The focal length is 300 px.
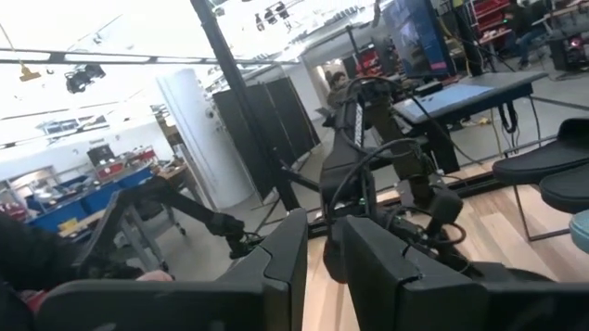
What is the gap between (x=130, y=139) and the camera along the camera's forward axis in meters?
4.645

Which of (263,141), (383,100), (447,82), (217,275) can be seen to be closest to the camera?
(383,100)

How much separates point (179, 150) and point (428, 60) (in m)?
4.311

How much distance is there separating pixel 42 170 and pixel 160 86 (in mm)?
1895

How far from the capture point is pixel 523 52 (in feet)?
16.242

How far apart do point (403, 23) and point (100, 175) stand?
454.6cm

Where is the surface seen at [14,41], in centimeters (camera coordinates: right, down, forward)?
(-302.8, -134.3, 324.1)

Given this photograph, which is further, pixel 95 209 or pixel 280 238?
pixel 95 209

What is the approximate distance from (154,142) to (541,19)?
6459 mm

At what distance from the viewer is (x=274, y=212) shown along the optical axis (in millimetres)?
3999

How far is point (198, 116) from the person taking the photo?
460.0 centimetres

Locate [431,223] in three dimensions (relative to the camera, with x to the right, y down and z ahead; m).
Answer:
(0.204, 0.087, 0.445)

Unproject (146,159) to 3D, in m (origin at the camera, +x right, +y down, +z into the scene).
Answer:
(-2.336, -0.102, 4.726)

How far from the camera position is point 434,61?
3.555ft

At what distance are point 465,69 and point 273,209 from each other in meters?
3.064

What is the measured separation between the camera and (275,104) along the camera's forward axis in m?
5.349

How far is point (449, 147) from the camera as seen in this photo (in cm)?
115.1

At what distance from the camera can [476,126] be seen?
372.8 cm

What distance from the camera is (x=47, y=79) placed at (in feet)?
13.459

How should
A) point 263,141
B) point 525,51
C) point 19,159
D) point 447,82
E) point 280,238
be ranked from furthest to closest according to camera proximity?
point 525,51
point 19,159
point 447,82
point 263,141
point 280,238

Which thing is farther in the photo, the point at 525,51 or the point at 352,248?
the point at 525,51

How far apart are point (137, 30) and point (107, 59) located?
1.795ft

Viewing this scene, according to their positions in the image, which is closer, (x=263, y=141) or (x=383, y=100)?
(x=383, y=100)
